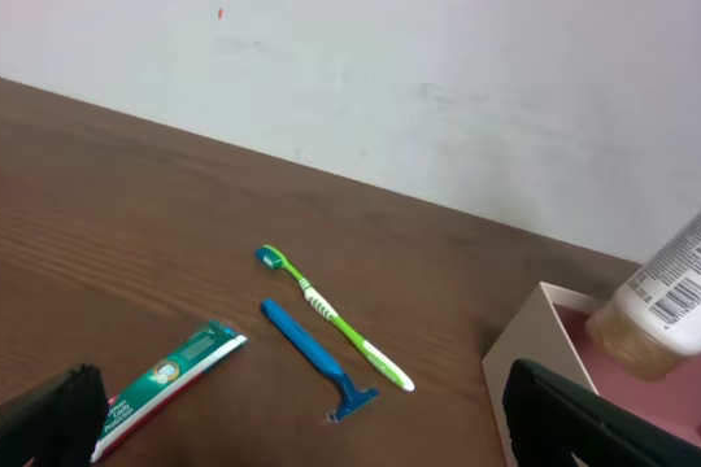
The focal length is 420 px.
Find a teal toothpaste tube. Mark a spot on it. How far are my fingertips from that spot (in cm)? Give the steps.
Where the fingertips would meet: at (291, 383), depth ≈ 9.5 cm
Teal toothpaste tube: at (216, 341), depth ≈ 29.6 cm
Forward = object depth - fingertip depth = 29.6 - 9.5 = 20.1 cm
Right of the fingertips ≈ -5.5 cm
Down from the fingertips ≈ 4.2 cm
Total distance = √(forward² + right² + down²) = √(20.1² + (-5.5)² + 4.2²) = 21.3 cm
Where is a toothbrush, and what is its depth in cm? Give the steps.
Position in the image: (270, 257)
Edge pixels: (261, 248), (413, 388)
Span in the image = √((413 - 261)² + (388 - 248)²) = 207 px
Actual span ≈ 18.1 cm
Distance = focal length × actual span / span in the image = 420 × 18.1 / 207 = 36.7 cm
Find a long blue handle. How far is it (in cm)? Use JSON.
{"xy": [322, 361], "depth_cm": 30.0}
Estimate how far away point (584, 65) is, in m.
0.498
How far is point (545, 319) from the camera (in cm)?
30.2
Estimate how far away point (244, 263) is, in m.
0.397
